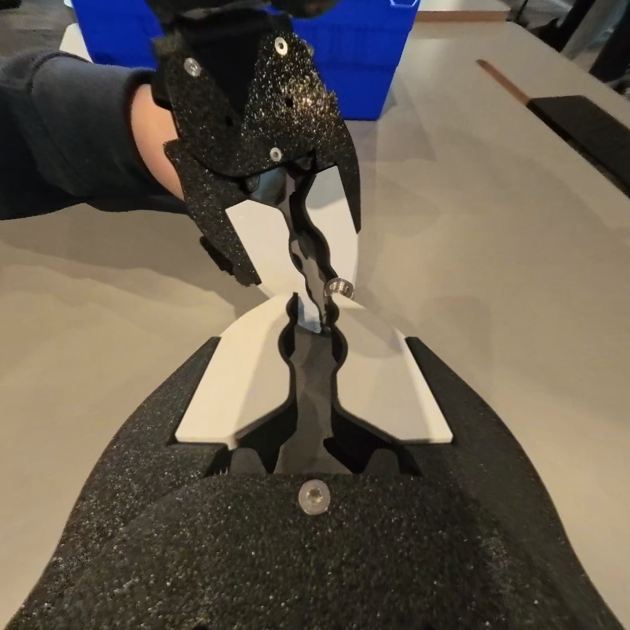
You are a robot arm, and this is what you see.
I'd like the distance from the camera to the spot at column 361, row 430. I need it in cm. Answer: 6.7
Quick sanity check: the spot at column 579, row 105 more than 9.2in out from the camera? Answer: yes
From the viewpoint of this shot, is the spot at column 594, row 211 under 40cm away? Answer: yes
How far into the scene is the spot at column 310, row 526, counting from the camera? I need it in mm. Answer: 45
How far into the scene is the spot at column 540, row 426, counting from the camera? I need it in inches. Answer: 6.5
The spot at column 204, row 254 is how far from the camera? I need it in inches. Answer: 8.1
